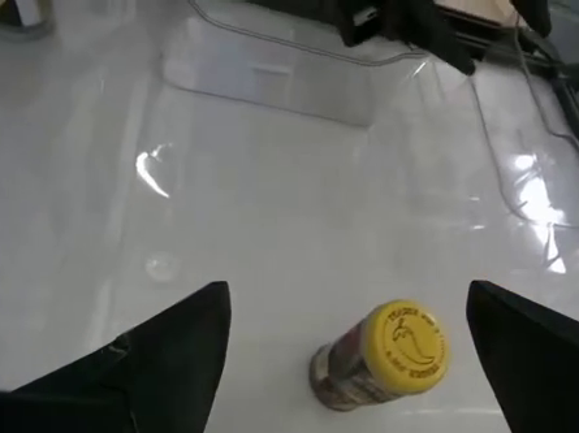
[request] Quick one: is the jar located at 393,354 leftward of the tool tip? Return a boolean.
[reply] false
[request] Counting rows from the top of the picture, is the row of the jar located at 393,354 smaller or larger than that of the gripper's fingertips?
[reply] larger
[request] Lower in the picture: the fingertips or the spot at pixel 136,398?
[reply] the spot at pixel 136,398
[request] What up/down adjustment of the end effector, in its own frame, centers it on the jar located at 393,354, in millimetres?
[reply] down by 81 mm
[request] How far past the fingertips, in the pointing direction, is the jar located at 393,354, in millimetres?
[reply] around 88 mm
